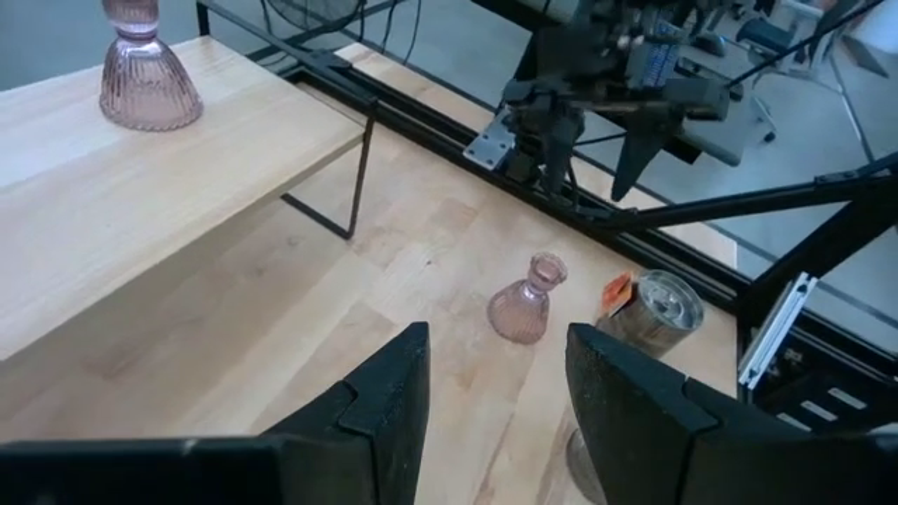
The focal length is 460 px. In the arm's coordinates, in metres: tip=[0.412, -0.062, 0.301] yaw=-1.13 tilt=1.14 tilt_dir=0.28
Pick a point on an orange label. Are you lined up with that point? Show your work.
Orange label: at (619, 288)
Where the gripper would land if it went straight down: below the image
Error right in the image ≈ 0.253 m
Error up in the image ≈ 0.253 m
Image right, in the arm's axes = (cos(yaw), sin(yaw)) = (cos(-1.13), sin(-1.13)) = (0.427, -0.904)
Image up, in the arm's axes = (-sin(yaw), cos(yaw)) = (0.904, 0.427)
Move = error right × image right + error up × image up = 0.253 × (0.427, -0.904) + 0.253 × (0.904, 0.427) = (0.337, -0.121) m
New position = tip + move = (0.412, -0.062) + (0.337, -0.121) = (0.749, -0.183) m
Length of the move = √(0.337² + (-0.121)²) = 0.358 m
Lined up (within 0.02 m)? 0.358 ≥ 0.02, so no
